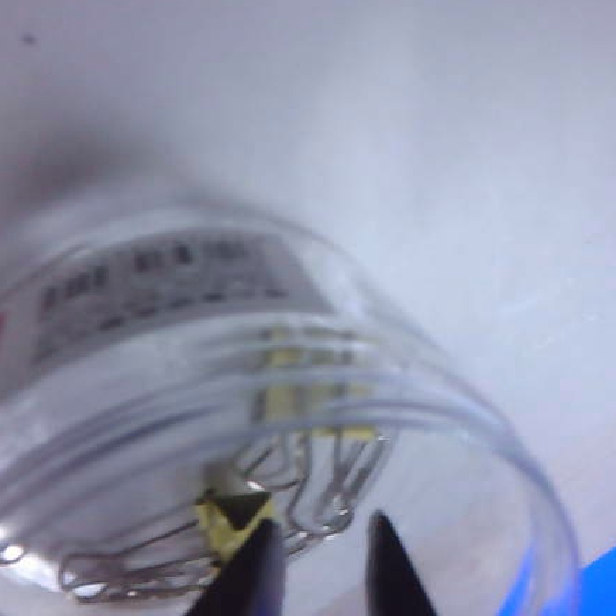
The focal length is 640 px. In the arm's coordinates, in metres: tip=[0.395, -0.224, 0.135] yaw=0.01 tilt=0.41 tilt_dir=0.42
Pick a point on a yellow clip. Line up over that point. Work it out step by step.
Yellow clip: at (230, 520)
Spot straight below the gripper: (274, 402)
Gap right in the image ≈ -0.010 m
Gap up in the image ≈ -0.025 m
Image right, in the arm's axes = (cos(yaw), sin(yaw)) = (cos(0.01), sin(0.01)) = (1.000, 0.010)
Image up, in the arm's axes = (-sin(yaw), cos(yaw)) = (-0.010, 1.000)
Move = gap right × image right + gap up × image up = -0.010 × (1.000, 0.010) + (-0.025) × (-0.010, 1.000) = (-0.010, -0.025) m
Goal = tip + move = (0.395, -0.224) + (-0.010, -0.025) = (0.385, -0.249) m
Length of the move = √((-0.010)² + (-0.025)²) = 0.027 m
Already lined up (within 0.02 m)? 0.027 ≥ 0.02, so no
